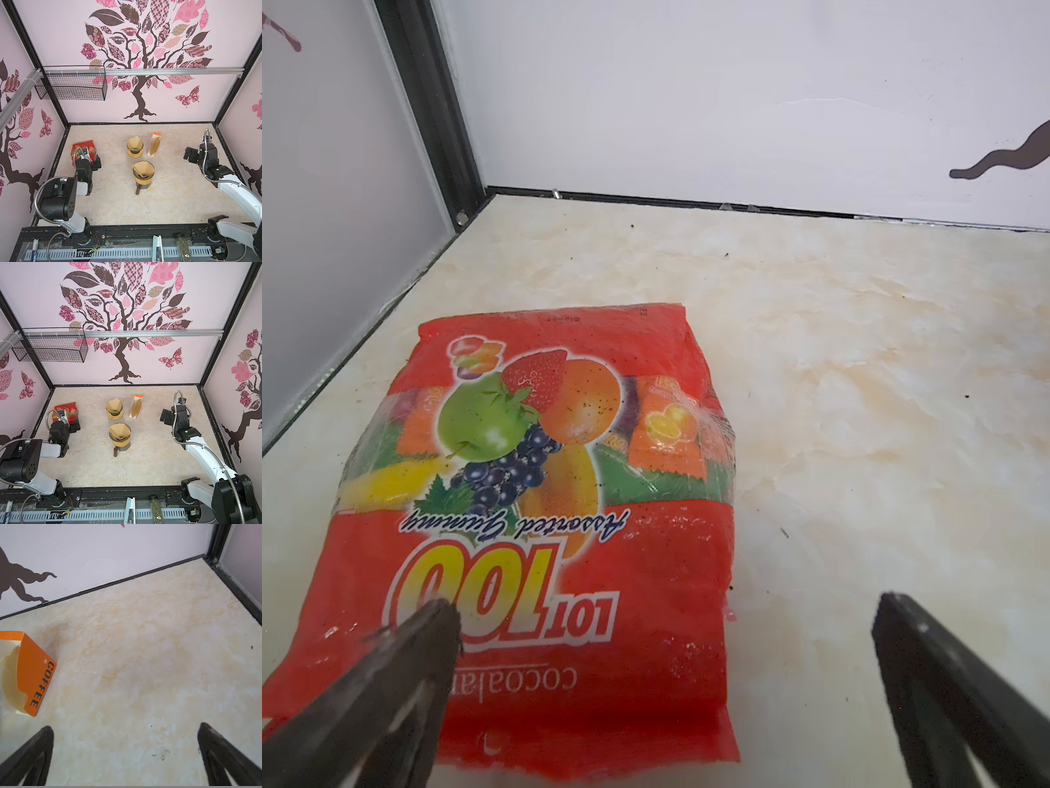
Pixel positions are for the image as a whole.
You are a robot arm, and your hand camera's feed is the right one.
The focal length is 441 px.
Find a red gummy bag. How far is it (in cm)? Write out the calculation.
Location: (565, 478)
Endpoints: (324, 546), (733, 540)
Apparent size = sqrt((733 - 324)**2 + (546 - 540)**2) = 409 px
True size ~ 13.5 cm
Depth = focal length * true size / apparent size = 441 * 13.5 / 409 = 14.6 cm
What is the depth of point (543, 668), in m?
0.12
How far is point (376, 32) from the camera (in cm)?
34.1
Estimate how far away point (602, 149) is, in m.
0.42
